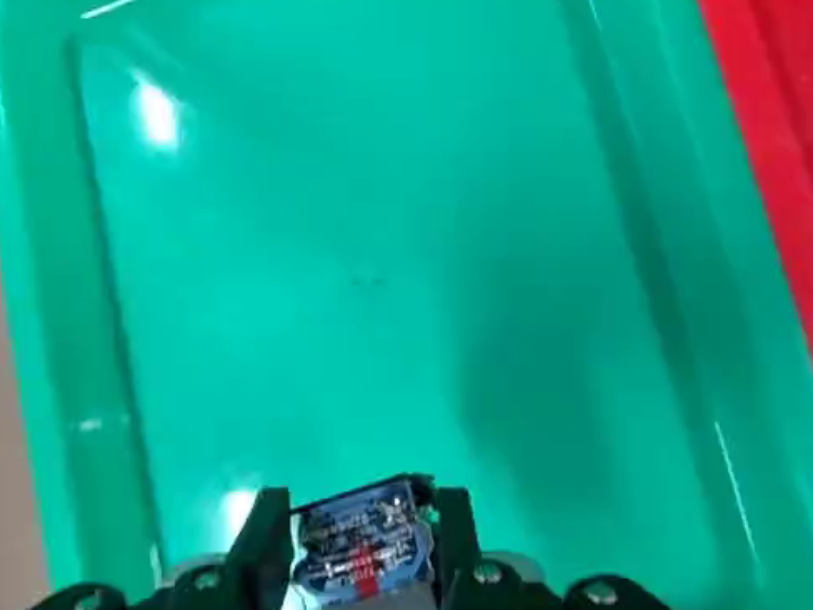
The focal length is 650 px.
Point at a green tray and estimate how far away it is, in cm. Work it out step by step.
Pixel: (370, 252)
Edges: (4, 285), (787, 285)
Size in the image = 787 − 4 = 783 px
Physical size ≈ 27.3 cm
Distance from the camera = focal length × physical size ÷ size in the image = 650 × 27.3 ÷ 783 = 22.7 cm
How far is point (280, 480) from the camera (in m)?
0.245
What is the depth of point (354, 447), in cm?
24.1
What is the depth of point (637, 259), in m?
0.226
